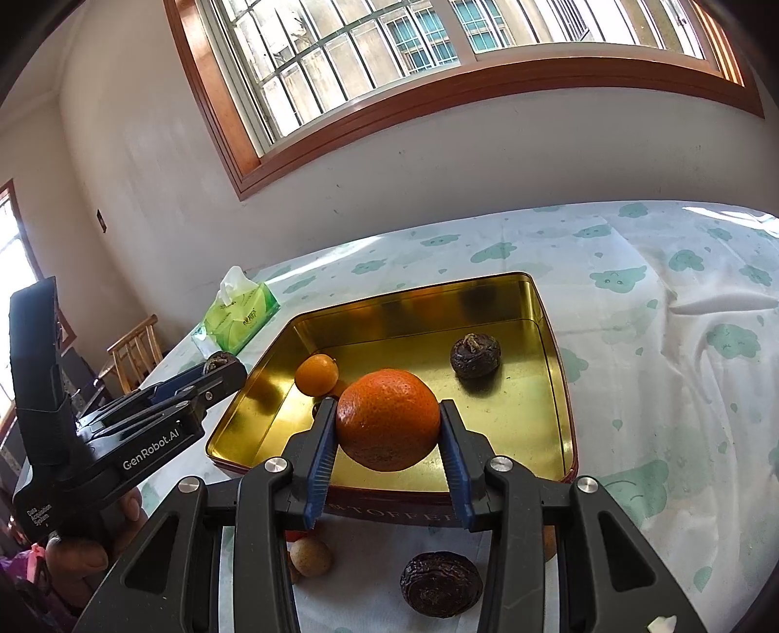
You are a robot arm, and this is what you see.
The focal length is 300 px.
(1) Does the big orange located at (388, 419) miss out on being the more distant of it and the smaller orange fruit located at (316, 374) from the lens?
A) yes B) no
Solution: A
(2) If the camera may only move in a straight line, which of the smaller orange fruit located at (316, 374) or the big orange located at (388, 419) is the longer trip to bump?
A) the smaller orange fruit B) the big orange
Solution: A
